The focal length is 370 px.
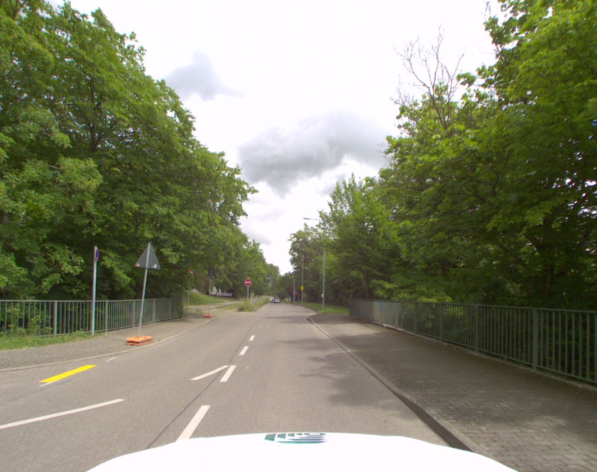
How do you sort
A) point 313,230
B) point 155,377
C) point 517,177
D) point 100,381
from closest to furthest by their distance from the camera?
1. point 517,177
2. point 100,381
3. point 155,377
4. point 313,230

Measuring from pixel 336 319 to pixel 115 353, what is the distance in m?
13.9

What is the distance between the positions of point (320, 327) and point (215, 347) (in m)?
6.85

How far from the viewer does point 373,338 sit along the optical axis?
39.3 ft

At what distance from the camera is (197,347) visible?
34.0ft

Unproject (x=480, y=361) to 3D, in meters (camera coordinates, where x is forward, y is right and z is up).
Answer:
(7.46, 3.72, -2.55)

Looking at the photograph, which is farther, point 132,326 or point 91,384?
point 132,326

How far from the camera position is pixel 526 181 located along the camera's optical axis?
6.50m

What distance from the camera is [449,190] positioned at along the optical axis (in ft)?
26.5

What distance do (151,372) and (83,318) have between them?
10.5 metres

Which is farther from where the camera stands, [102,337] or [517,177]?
[102,337]

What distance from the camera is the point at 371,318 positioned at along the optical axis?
18306mm

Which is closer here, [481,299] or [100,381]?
[100,381]

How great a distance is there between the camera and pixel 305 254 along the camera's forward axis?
67.6 m

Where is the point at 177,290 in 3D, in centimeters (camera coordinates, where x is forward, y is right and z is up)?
(1986, -658, -292)

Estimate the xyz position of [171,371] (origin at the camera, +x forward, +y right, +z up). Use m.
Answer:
(6.94, -2.48, -2.61)

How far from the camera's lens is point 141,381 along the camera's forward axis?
20.4ft

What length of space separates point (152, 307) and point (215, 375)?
35.8ft

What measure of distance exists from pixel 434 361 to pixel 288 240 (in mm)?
54847

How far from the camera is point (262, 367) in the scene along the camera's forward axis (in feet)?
25.2

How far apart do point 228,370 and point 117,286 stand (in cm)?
1078

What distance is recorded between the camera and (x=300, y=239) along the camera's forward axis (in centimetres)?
6535

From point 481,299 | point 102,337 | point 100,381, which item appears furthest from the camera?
point 102,337
